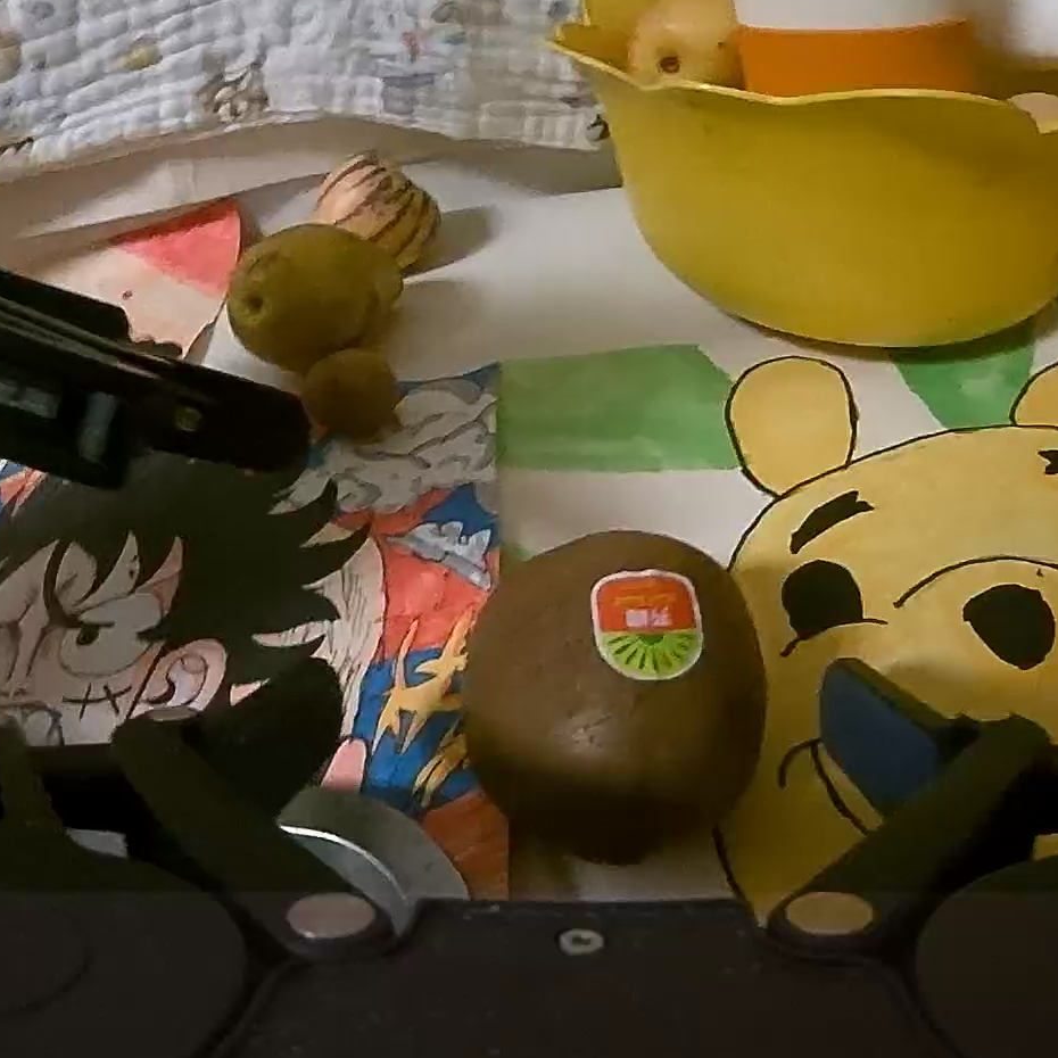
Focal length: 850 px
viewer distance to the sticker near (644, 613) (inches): 5.5
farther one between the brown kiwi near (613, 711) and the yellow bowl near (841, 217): yellow bowl
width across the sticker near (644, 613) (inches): 0.7
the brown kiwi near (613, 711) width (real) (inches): 2.1
